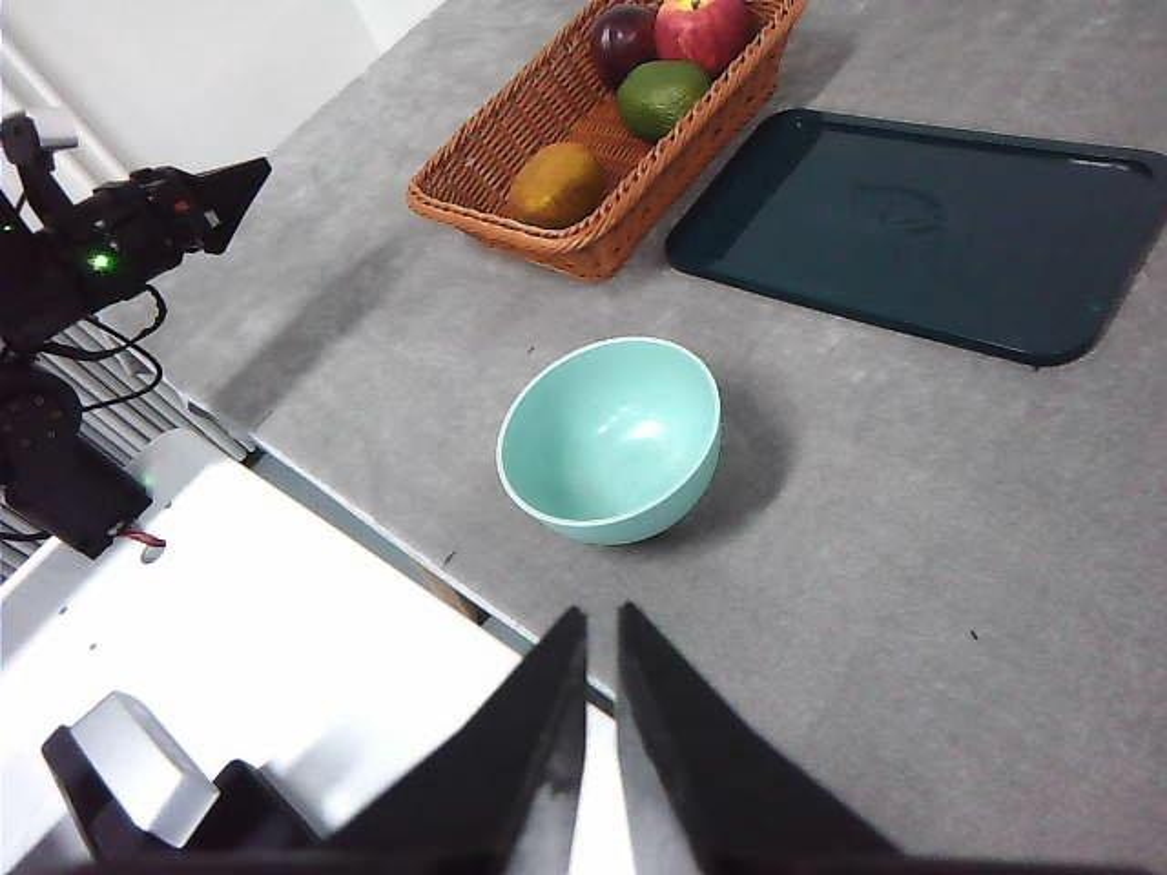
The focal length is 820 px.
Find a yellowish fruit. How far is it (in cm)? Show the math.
Location: (557, 183)
Edge pixels: (511, 185), (606, 185)
Size in the image = 606 − 511 = 95 px
Physical size ≈ 6.8 cm
Distance = focal length × physical size ÷ size in the image = 820 × 6.8 ÷ 95 = 58.7 cm
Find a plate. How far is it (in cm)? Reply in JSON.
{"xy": [912, 228], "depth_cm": 49.6}
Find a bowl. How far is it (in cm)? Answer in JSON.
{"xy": [611, 440], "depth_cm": 46.1}
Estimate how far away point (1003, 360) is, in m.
0.43
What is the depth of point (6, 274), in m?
0.45
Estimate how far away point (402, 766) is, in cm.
40.2
